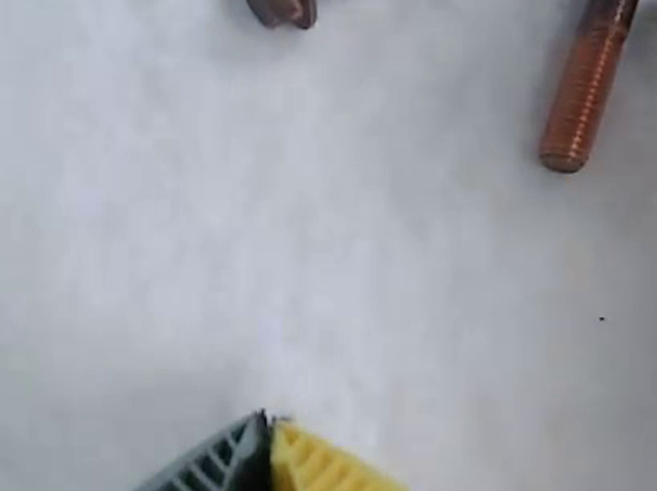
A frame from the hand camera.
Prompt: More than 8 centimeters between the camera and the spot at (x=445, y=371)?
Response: Yes

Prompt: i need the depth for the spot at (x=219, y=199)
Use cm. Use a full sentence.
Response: The estimated depth of the spot at (x=219, y=199) from the camera is 15.1 centimeters.

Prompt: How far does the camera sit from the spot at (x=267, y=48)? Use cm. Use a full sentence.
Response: The estimated depth of the spot at (x=267, y=48) from the camera is 15.9 centimeters.

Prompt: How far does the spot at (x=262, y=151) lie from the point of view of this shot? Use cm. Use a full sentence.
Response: The camera is separated from the spot at (x=262, y=151) by 15.3 centimeters.

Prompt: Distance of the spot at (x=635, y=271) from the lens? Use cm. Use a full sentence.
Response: The spot at (x=635, y=271) appears at a camera distance of 14.7 centimeters.

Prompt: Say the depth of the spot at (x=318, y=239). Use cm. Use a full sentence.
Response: The depth of the spot at (x=318, y=239) is 14.9 centimeters.

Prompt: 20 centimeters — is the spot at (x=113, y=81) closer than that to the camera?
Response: Yes

